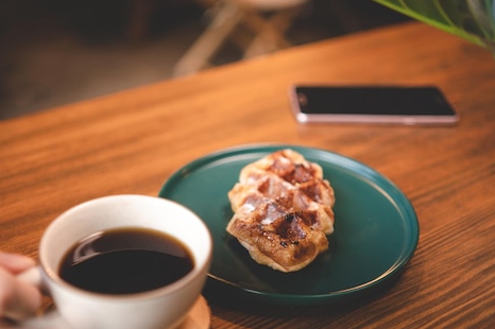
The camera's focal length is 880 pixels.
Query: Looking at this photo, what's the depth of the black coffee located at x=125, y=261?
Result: Maybe 0.539 metres.
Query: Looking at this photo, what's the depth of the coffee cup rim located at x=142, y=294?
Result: Maybe 0.484 metres.
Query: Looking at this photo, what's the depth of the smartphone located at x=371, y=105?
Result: Maybe 0.811 metres.
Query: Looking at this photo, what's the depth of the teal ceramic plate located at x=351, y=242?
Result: Maybe 0.628 metres.
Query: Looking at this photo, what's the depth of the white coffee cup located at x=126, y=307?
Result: Maybe 0.479 metres.
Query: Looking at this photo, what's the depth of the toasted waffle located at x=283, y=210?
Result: Maybe 0.623 metres.
